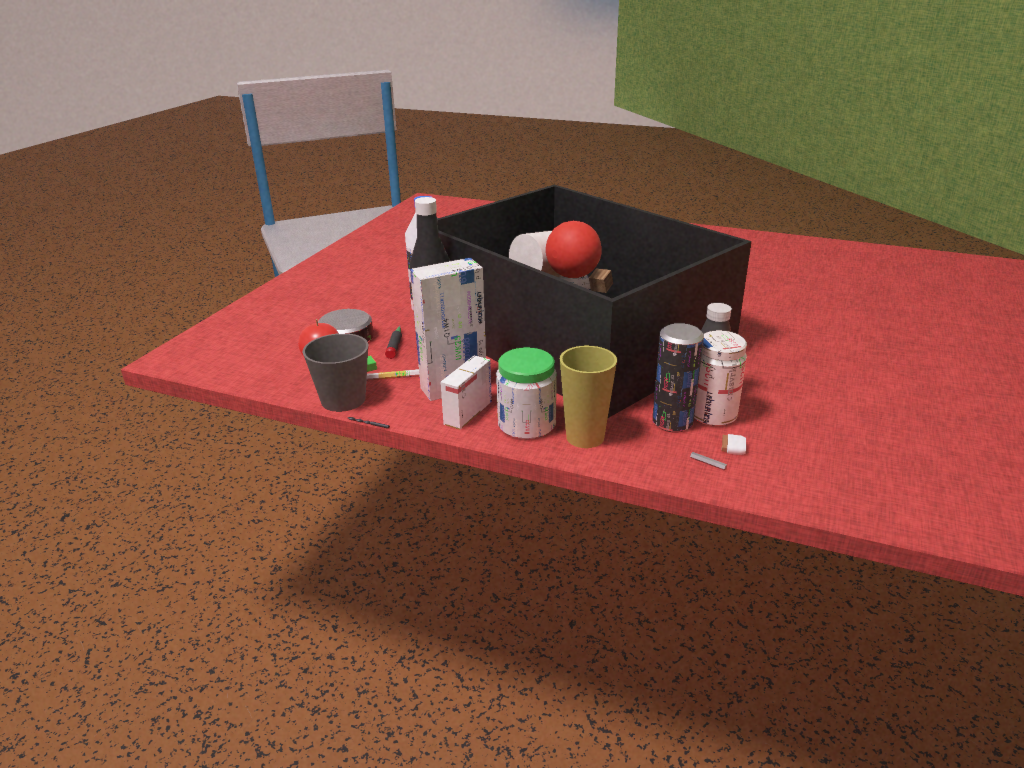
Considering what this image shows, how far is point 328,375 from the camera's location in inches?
40.31

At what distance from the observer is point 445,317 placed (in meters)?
1.032

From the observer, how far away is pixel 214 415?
7.365ft

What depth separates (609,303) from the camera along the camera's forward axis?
956 millimetres

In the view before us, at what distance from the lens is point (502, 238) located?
133.3cm

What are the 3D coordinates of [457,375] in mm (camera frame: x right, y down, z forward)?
(-70, -11, 1010)

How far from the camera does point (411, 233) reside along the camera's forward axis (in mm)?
1264

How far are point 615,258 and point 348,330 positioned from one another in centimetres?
46.2

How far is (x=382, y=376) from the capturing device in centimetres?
113.3

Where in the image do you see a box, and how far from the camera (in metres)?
[466,392], 1.011 metres

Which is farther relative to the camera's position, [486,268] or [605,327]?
[486,268]

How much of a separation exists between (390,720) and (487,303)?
76.7 centimetres

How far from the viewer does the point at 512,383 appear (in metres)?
0.962

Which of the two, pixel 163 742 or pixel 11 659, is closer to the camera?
pixel 163 742

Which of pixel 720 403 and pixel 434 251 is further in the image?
pixel 434 251

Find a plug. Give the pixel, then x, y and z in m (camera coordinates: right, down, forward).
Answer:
(734, 444), at (0.274, 0.074, 0.964)

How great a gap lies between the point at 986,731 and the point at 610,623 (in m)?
0.664

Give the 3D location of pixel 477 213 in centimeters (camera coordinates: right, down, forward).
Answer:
(-5.6, -27.8, 127.4)

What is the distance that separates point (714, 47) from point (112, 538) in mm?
4327
